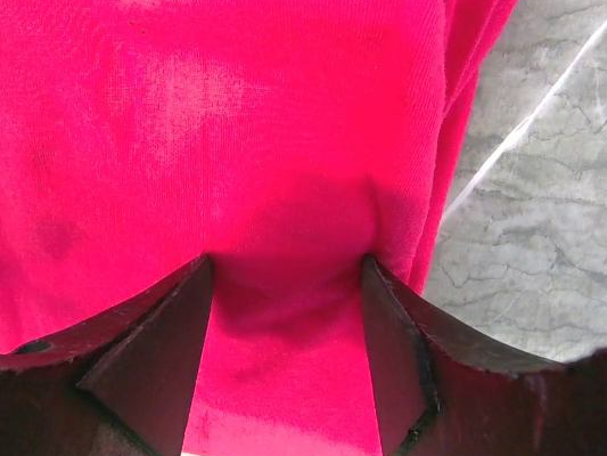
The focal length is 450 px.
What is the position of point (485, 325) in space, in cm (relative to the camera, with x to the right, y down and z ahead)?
(6.3, 3.4, 15.6)

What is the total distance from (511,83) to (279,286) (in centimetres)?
9.0

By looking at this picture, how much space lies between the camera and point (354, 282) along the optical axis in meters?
0.142

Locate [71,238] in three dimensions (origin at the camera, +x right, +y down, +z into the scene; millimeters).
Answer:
(-81, 4, 155)

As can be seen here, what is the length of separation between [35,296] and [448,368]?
164mm

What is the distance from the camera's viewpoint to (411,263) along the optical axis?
14.0 centimetres

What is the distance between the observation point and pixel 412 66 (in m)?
0.109

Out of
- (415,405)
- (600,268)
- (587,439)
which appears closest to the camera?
(587,439)

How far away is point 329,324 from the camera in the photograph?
0.489 ft

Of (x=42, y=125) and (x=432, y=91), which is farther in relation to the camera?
(x=42, y=125)

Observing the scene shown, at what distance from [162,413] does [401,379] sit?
53 millimetres

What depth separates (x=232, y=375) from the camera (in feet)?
0.528

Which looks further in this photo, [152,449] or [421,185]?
[421,185]

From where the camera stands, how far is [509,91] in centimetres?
12.3

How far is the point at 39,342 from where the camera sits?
0.262 feet

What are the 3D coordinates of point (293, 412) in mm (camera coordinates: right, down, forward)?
(-4, 66, 164)

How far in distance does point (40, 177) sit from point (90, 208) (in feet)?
0.064

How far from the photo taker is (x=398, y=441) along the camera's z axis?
92 millimetres

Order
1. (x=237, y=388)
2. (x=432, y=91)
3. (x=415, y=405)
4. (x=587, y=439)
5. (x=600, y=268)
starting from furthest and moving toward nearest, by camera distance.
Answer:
1. (x=237, y=388)
2. (x=600, y=268)
3. (x=432, y=91)
4. (x=415, y=405)
5. (x=587, y=439)

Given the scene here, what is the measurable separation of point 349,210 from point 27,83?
105mm

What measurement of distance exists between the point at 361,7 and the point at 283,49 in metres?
0.022

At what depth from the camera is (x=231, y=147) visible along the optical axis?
0.127 m

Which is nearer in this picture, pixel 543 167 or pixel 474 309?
pixel 543 167
